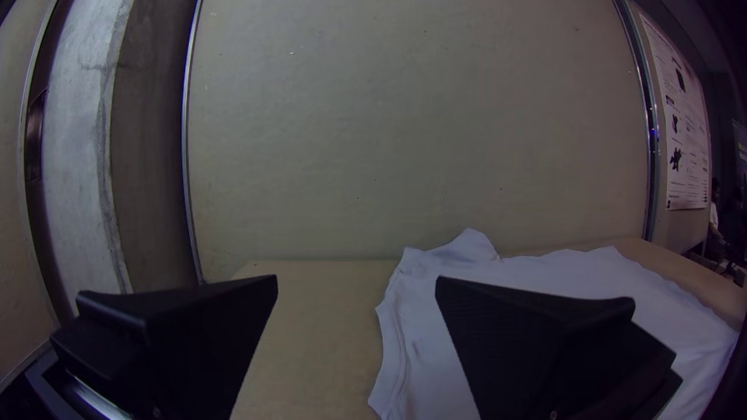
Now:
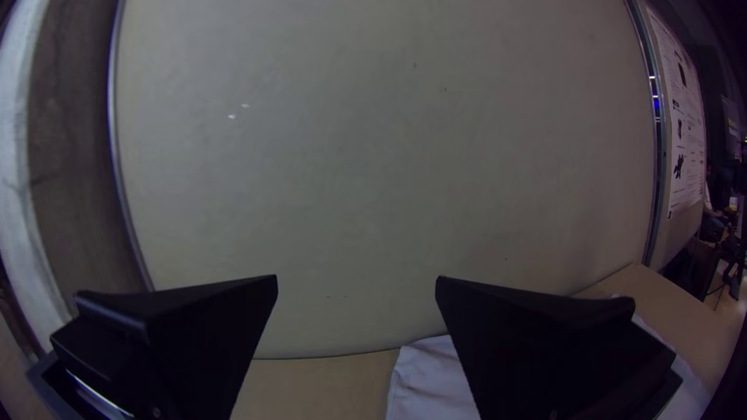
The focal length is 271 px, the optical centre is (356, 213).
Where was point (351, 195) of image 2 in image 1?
[373, 99]
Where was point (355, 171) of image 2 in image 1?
[378, 83]
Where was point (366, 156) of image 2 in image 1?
[387, 74]
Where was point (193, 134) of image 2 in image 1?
[260, 47]
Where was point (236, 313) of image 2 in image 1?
on the gripper
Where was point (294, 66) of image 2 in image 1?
[342, 12]
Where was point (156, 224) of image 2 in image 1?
[210, 112]
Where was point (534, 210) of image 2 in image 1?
[523, 141]
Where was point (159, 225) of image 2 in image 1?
[212, 113]
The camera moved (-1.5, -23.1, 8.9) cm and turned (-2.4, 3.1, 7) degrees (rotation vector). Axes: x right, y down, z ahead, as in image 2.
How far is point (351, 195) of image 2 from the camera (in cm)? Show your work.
Match in image 1: (373, 99)
Lens distortion: too large to triangulate
Estimated depth ≈ 42.4 cm
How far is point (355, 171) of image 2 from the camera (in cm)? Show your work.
Match in image 1: (378, 83)
Lens distortion: too large to triangulate
Estimated depth ≈ 41.5 cm
